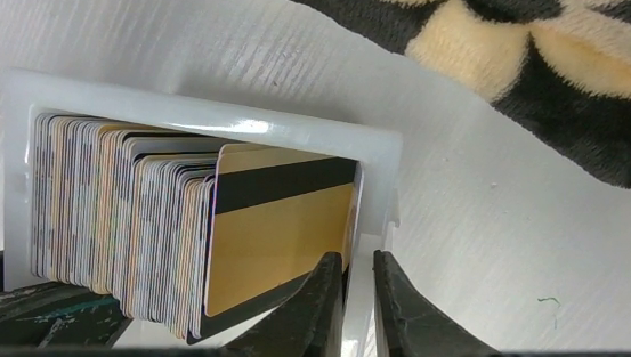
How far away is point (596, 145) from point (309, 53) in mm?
123

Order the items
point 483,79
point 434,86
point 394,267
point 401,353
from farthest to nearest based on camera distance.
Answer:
point 434,86 → point 483,79 → point 394,267 → point 401,353

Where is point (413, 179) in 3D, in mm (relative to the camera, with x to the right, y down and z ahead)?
(45, 1, 221)

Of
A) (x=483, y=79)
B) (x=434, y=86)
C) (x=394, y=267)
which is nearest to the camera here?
(x=394, y=267)

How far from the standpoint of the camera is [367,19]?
157 millimetres

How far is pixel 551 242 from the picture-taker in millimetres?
216

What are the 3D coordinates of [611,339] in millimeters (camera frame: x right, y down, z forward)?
(142, 77, 219)

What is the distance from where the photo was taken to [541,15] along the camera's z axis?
12.9cm

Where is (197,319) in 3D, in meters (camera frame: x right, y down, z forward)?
(-0.038, 0.047, 0.164)

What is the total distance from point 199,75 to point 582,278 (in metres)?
0.20

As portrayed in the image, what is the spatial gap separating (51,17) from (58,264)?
12.5 cm

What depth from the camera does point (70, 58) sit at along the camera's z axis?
0.772 feet

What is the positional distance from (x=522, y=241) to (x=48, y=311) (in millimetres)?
189

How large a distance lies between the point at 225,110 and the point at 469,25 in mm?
77

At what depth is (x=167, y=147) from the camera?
0.16 meters

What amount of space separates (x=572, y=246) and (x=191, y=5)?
0.661ft

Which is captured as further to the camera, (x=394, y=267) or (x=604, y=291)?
(x=604, y=291)

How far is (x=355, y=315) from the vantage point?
0.15m

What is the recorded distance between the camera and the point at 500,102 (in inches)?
6.23

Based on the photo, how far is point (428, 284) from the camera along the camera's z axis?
0.23 metres

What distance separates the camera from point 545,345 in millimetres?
224

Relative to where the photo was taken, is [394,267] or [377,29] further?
[377,29]

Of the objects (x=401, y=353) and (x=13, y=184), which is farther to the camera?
(x=13, y=184)
